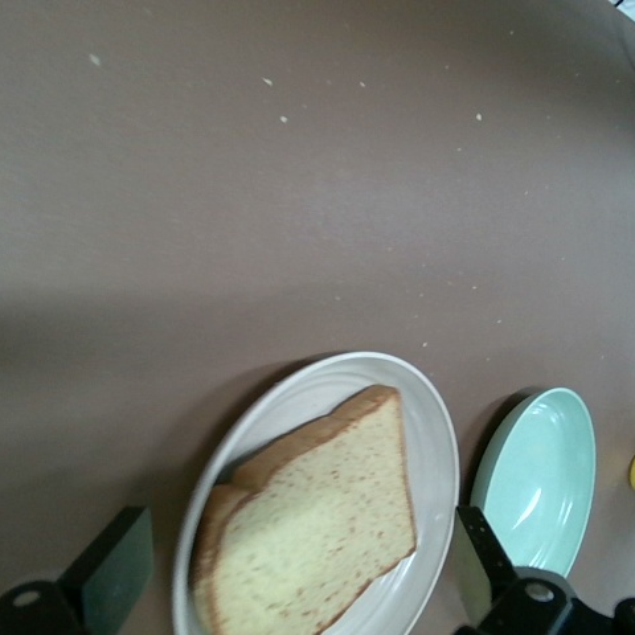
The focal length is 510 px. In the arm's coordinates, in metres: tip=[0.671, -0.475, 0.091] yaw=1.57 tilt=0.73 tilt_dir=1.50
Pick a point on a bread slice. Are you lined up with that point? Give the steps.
Bread slice: at (312, 519)
Where the gripper would land if lowered vertically: (171, 438)
Error right in the picture ~ 0.062 m
Error up in the picture ~ -0.053 m
Picture right, in the arm's axes = (cos(yaw), sin(yaw)) = (cos(1.57), sin(1.57)) = (0.001, 1.000)
Picture up, in the arm's axes = (-sin(yaw), cos(yaw)) = (-1.000, 0.001)
Move = error right * picture right + error up * picture up = 0.062 * (0.001, 1.000) + (-0.053) * (-1.000, 0.001) = (0.053, 0.062) m
Goal = tip + move = (0.671, -0.475) + (0.053, 0.062) = (0.724, -0.413) m
Length of the move = sqrt(0.053**2 + 0.062**2) = 0.082 m
Lined up (within 0.02 m)? 0.082 >= 0.02, so no
